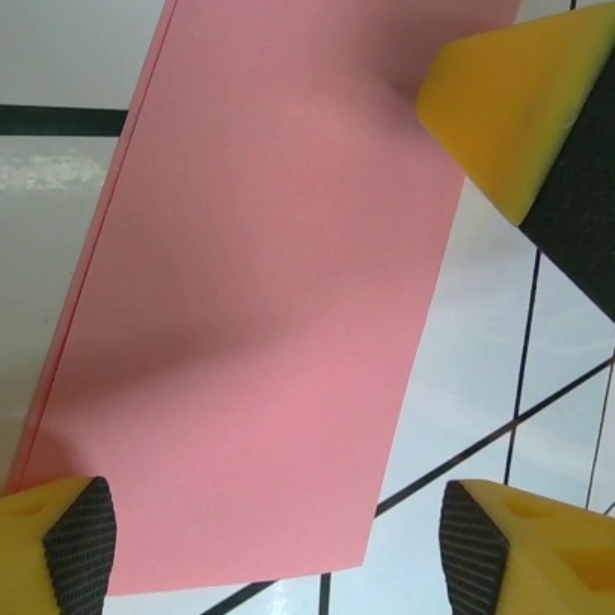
fingertip centering move for the pink sheet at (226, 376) (mm): left 10, then up 6
axial distance tip to the pink sheet (mm): 27
